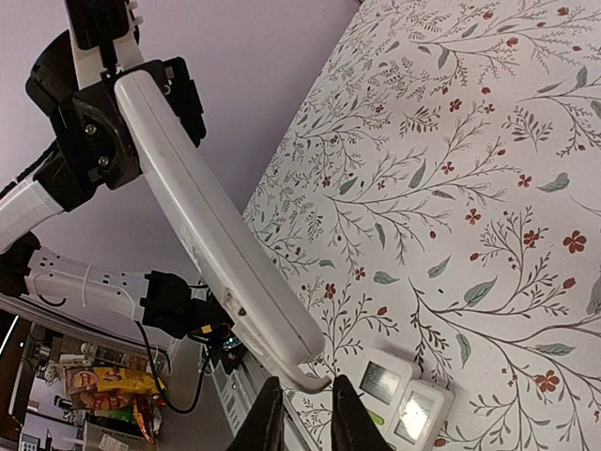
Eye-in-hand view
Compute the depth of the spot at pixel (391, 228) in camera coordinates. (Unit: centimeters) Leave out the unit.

31.9

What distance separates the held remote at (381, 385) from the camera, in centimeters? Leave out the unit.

23.5

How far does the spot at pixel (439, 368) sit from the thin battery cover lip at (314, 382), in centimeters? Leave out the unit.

17.9

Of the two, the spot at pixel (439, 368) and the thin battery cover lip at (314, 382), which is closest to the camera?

thin battery cover lip at (314, 382)

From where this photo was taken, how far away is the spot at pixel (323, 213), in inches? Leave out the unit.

16.7

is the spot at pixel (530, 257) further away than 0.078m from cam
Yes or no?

Yes

